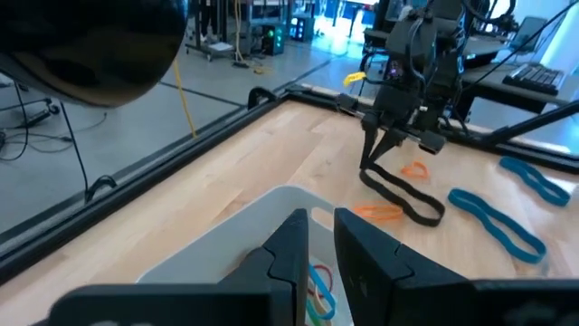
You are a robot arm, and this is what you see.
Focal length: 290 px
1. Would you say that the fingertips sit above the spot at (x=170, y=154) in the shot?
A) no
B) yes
A
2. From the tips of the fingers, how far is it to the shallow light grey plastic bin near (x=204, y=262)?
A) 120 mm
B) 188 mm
B
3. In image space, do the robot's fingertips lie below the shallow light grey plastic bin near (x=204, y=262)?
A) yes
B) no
B
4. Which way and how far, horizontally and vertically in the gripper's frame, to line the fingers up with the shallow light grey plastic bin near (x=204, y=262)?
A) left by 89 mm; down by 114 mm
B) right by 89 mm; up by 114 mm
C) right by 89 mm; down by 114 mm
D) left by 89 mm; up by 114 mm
A
